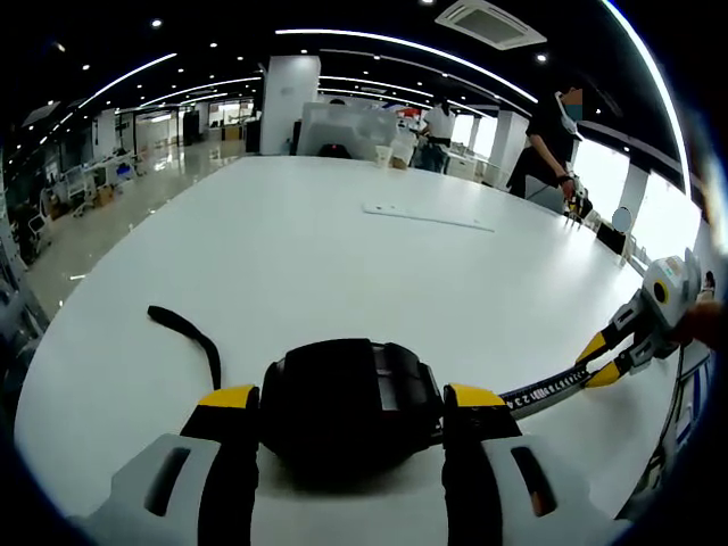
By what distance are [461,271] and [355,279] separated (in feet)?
0.509

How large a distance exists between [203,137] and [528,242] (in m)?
6.164

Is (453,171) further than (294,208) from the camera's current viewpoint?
Yes

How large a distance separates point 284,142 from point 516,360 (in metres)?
5.260

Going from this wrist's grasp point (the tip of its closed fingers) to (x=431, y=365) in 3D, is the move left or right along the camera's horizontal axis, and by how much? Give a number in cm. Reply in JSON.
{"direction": "right", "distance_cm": 5.8}

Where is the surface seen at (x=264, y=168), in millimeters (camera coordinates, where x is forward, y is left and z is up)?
(668, 301, 346)

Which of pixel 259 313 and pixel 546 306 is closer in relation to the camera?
pixel 259 313

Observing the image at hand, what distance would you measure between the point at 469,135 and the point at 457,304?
6.887 metres

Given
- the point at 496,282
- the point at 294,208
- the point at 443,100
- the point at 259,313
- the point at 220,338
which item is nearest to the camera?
the point at 220,338

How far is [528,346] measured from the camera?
21.2 centimetres

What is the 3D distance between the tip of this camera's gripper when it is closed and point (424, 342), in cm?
10.7

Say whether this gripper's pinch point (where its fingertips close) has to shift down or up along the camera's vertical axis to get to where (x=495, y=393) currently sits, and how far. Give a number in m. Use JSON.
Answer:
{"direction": "down", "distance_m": 0.041}

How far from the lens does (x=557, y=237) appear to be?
620 mm

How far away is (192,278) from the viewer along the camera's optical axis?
22.9 centimetres

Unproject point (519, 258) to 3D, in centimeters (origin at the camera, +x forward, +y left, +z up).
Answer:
(39.1, -31.1, 3.7)

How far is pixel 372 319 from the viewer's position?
22.4 cm

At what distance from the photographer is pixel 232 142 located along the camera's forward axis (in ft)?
13.853

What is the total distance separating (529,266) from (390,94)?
6.688 metres

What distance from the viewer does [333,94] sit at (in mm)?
4971

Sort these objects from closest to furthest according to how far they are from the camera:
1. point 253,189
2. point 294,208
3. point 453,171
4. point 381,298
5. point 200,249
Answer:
point 381,298
point 200,249
point 294,208
point 253,189
point 453,171

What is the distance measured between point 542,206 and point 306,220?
1451 mm

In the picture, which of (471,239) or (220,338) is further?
(471,239)

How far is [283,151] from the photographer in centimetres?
436.3

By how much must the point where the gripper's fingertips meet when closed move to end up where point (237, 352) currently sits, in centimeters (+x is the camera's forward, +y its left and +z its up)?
(5.5, 10.2, -0.2)

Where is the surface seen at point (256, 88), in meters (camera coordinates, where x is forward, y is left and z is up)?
(3.720, 2.268, 4.192)

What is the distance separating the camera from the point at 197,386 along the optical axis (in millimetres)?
134

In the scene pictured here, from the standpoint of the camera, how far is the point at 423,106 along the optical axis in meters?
5.001
